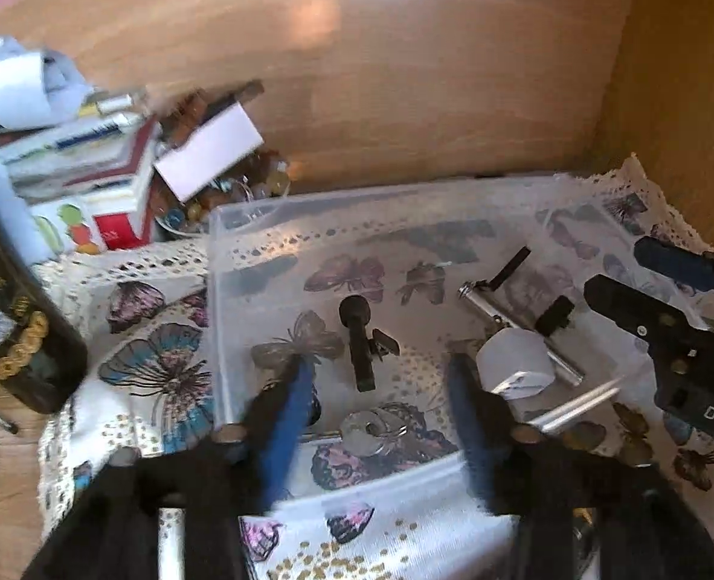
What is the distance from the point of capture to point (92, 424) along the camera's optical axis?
0.166 metres

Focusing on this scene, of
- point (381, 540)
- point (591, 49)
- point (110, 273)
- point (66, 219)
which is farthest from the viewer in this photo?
point (591, 49)

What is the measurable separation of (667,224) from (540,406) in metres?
0.306

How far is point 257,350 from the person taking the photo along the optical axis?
0.216 metres

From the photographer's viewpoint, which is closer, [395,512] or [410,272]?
[395,512]

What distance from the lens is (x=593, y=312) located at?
24.9 centimetres

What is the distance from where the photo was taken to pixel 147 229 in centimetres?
21.9

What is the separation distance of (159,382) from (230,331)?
0.056m

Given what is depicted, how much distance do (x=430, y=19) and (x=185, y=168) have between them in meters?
0.235

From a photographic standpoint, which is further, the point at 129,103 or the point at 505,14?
the point at 505,14

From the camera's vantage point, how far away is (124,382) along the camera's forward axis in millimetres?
182

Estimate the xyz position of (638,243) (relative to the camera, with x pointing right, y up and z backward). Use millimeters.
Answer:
(162, 25, -168)

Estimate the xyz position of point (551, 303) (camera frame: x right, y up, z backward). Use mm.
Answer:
(146, -12, -253)

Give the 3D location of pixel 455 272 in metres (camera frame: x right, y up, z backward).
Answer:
(0.073, 0.013, -0.269)

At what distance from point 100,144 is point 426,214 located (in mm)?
253

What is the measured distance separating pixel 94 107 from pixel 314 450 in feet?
0.838

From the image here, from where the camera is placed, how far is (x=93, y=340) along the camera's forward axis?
0.691 ft

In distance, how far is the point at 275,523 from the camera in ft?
0.493

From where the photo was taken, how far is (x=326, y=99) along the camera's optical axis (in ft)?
0.942

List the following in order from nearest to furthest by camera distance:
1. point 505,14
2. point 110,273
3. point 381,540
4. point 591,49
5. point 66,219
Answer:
point 381,540 → point 66,219 → point 110,273 → point 505,14 → point 591,49

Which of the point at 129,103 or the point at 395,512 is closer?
the point at 395,512

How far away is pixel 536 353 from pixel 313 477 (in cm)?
13.3

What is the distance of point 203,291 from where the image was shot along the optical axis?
237 millimetres
